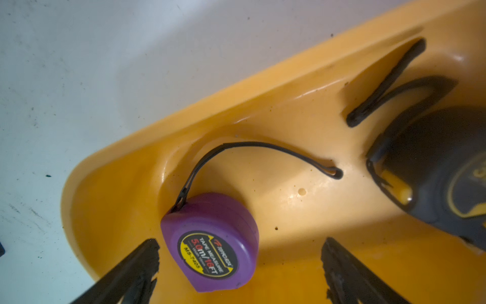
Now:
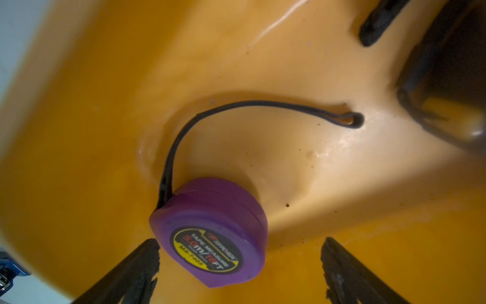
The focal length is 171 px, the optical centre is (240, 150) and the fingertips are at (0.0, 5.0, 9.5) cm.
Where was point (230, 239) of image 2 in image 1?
[232, 247]
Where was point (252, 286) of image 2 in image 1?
[233, 297]
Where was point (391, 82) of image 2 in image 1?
[363, 153]
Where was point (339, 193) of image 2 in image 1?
[318, 226]
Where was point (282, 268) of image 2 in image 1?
[261, 284]
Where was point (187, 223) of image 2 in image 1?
[199, 227]
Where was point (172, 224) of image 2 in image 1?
[185, 227]
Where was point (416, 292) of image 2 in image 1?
out of view
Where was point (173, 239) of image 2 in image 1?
[181, 240]
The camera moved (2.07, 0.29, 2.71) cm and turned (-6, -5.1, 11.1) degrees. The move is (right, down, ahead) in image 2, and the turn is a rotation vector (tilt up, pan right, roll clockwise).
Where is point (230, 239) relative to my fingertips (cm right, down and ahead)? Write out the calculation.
Match in image 1: (232, 247)
Lens distortion: small
With the camera's turn undone = (232, 247) rotated by (6, 5.1, -11.1) degrees = (263, 223)
Disparity in x = 263 - 230 = 33 px
Pixels from centre = 263 - 240 = 23 px
Depth = (focal length · move right - pixels from centre · move ahead) / disparity = (171 · 2.07 - 23 · 2.71) / 33 = (353.97 - 62.33) / 33 = 291.64 / 33 = 8.8 cm
Right of the camera ≈ -0.5 cm
Down from the camera ≈ 4.3 cm
From the fingertips = (right, down, depth) - fingertips = (-0.5, 4.3, 8.8) - (0.0, 5.0, 9.5) = (-0.5, -0.7, -0.7) cm
If I closed now, would that point be between the fingertips? yes
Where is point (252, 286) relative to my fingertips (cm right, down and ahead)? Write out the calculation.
Match in image 1: (233, 297)
Lens distortion: small, but non-square pixels can throw off triangulation
Depth by eye ≈ 13.9 cm
Right of the camera ≈ 1.1 cm
Down from the camera ≈ 10.4 cm
From the fingertips = (right, down, depth) - fingertips = (1.1, 10.4, 13.9) - (0.0, 5.0, 9.5) = (1.1, 5.4, 4.4) cm
If I closed now, would that point be between the fingertips? no
